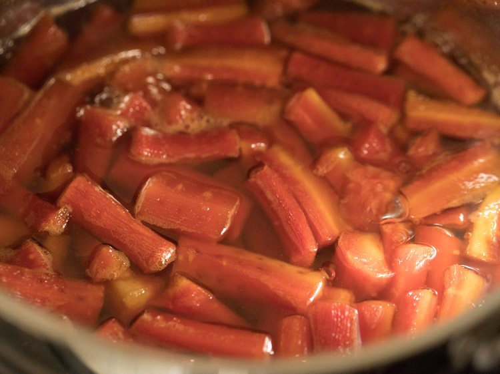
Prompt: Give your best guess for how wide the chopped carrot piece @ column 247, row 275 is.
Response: 18 millimetres

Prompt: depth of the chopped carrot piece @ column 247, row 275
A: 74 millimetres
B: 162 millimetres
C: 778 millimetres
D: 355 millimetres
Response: D

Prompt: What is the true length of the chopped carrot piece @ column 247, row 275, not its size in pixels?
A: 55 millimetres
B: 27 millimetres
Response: A

